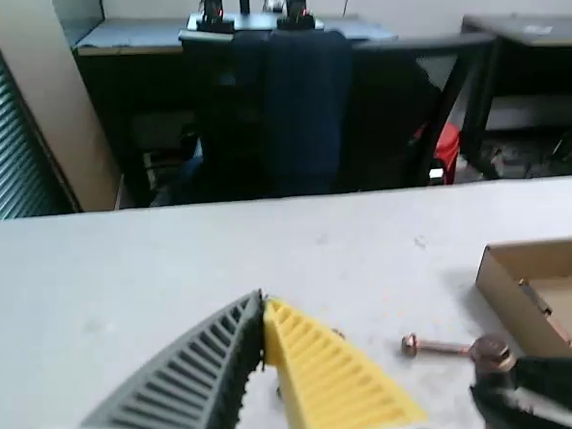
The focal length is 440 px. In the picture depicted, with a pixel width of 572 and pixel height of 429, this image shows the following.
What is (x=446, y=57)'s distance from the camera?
694 mm

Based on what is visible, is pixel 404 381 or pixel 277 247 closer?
pixel 404 381

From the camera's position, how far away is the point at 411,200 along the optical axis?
0.583 metres

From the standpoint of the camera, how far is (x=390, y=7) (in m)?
2.027

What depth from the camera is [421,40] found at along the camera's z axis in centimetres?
66.7

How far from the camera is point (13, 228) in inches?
22.05

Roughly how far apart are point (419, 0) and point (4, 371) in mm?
2180

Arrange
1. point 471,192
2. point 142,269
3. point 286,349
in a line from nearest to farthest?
point 286,349 → point 142,269 → point 471,192

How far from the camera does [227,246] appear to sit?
50.8cm

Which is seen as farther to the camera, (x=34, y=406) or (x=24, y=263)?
(x=24, y=263)

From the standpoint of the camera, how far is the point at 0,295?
45.3cm

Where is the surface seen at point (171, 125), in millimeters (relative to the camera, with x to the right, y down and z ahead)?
(-448, -350, 1712)

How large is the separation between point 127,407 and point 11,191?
102.1 cm

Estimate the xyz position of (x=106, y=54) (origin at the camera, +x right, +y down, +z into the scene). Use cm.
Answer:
(-62.7, -56.0, 153.5)

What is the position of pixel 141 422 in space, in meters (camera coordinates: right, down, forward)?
(-0.026, 0.037, 0.079)

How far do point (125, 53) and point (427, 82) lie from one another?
1193 mm

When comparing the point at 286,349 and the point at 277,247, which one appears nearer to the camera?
the point at 286,349

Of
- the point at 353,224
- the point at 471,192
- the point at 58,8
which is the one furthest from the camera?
the point at 58,8

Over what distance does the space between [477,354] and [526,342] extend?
0.628 ft

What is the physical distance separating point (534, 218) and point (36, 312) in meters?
0.569

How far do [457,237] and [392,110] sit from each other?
0.302 metres

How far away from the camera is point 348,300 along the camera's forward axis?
426mm

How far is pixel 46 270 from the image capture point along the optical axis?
485 mm
